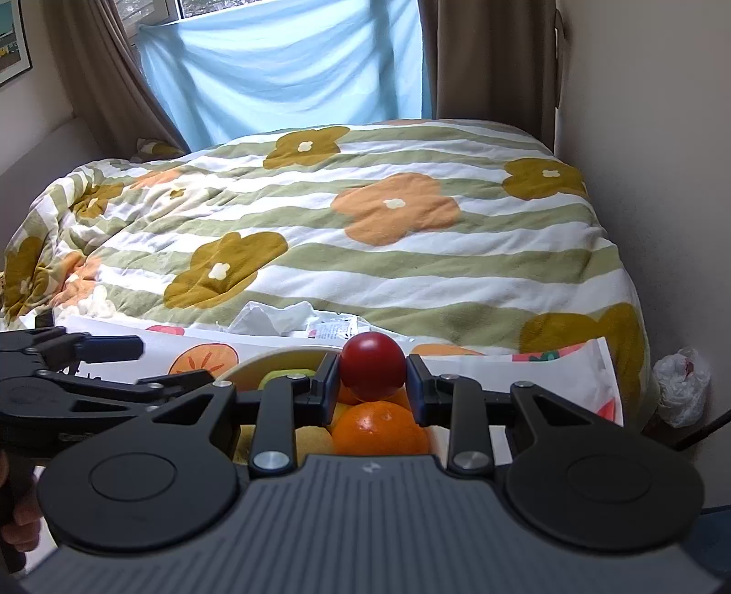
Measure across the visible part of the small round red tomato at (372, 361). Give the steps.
Actual size ≈ 2.8 cm
Opposite edges: (372, 331), (372, 401)
Apparent size = 401 - 331 = 70 px
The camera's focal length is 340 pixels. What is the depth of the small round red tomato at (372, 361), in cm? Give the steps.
Distance = focal length × actual size / apparent size = 340 × 2.8 / 70 = 13.6 cm
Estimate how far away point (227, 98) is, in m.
1.318
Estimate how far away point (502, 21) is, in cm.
88.4
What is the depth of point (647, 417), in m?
0.449
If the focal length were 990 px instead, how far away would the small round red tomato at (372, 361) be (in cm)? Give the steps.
Distance = focal length × actual size / apparent size = 990 × 2.8 / 70 = 39.6 cm
